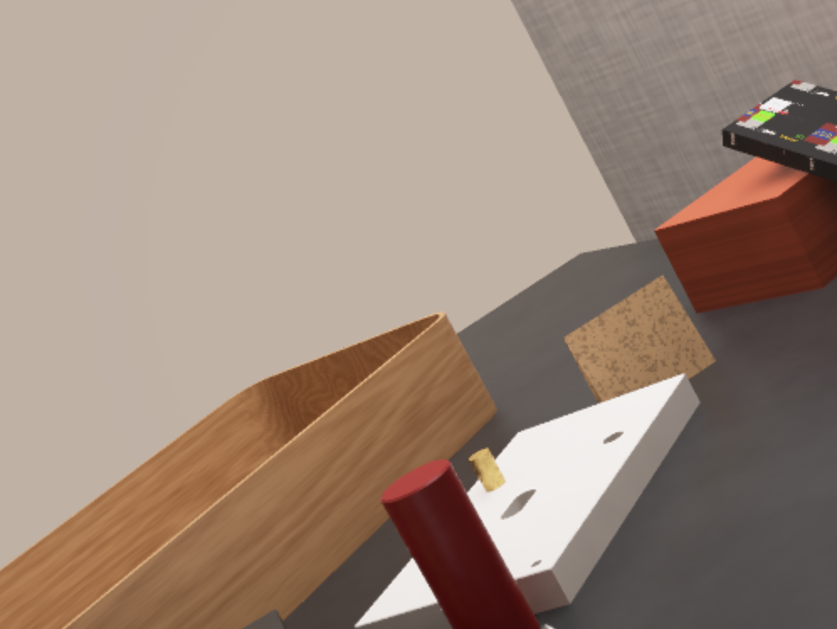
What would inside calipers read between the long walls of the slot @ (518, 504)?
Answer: 1.2 centimetres
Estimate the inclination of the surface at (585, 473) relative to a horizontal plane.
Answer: 0°
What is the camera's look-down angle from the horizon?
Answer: 9°
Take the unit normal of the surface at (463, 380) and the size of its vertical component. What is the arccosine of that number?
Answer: 90°
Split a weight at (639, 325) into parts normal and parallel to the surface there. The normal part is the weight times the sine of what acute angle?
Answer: 11°
